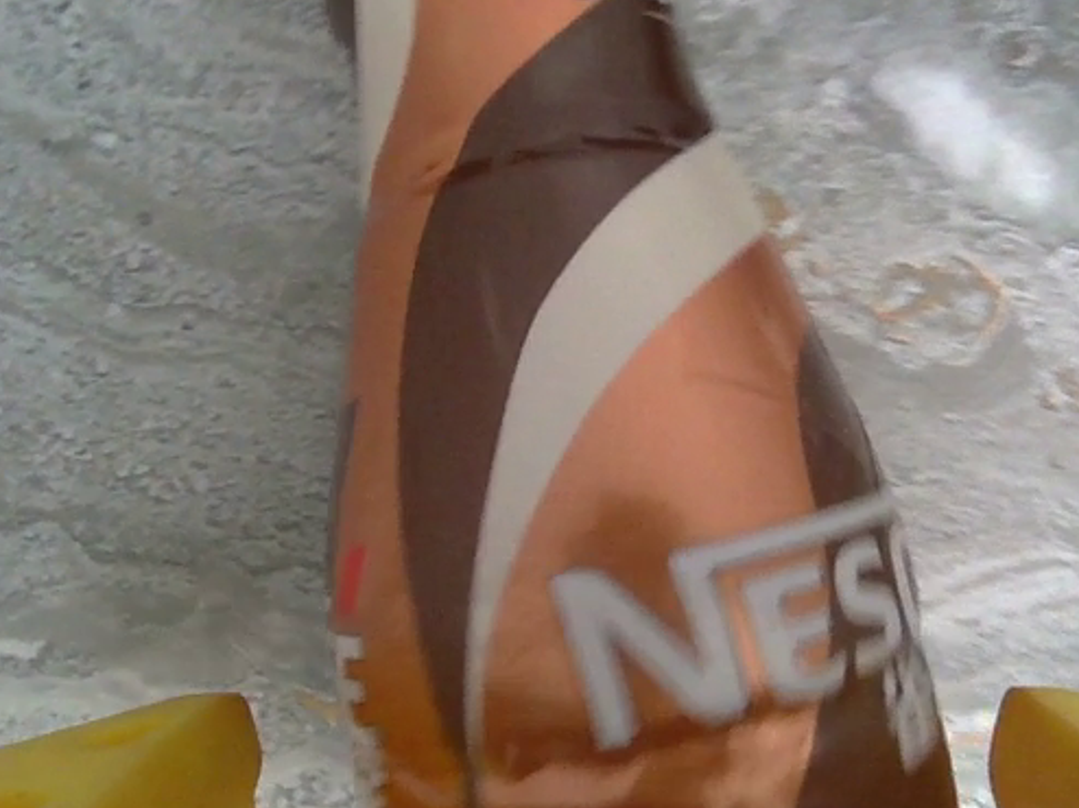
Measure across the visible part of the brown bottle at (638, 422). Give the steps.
True size ≈ 4.5 cm
Edge pixels: (337, 476), (841, 387)
Apparent size = √((841 − 337)² + (476 − 387)²) = 512 px
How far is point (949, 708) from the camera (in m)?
0.133
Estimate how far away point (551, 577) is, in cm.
6.6
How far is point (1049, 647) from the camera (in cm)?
13.6
